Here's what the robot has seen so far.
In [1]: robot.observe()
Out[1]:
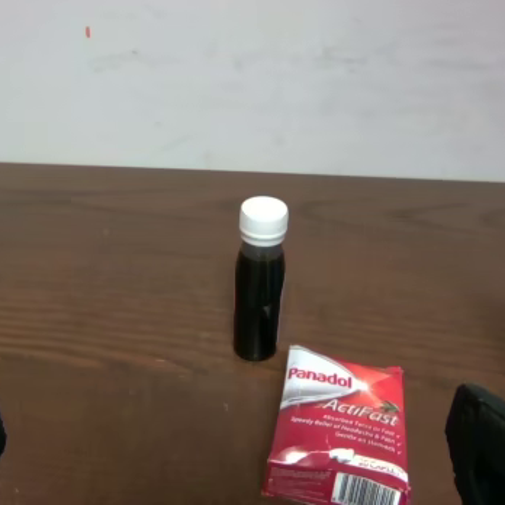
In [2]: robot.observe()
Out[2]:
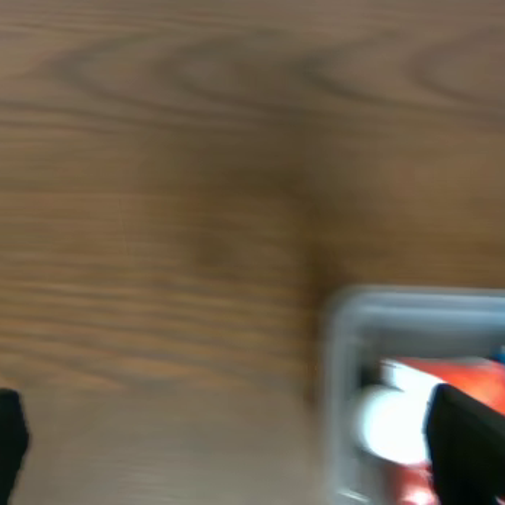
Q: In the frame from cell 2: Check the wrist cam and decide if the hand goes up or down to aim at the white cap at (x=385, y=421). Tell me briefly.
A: It's down.
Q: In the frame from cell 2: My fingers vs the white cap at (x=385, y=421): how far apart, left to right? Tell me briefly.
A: Just about 4.0 inches to the right.
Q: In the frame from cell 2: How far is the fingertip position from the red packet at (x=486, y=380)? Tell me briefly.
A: About 9.8 inches.
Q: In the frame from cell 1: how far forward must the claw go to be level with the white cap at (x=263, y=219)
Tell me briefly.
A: 7.6 inches along the approach axis.
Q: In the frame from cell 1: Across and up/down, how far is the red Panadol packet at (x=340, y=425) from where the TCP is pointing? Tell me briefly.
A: 2.6 inches to the right and 4.8 inches down should do it.
